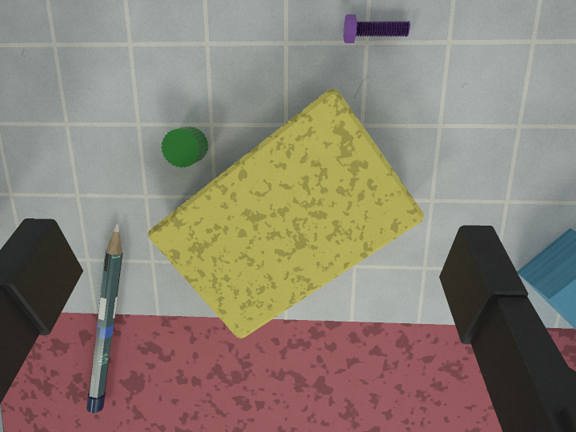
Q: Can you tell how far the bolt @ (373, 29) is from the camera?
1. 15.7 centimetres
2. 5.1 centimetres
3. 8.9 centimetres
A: 1.
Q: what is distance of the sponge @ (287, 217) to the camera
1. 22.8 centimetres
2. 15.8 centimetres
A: 2.
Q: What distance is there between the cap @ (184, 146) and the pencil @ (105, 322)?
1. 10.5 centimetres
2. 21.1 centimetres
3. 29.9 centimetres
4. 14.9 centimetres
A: 1.
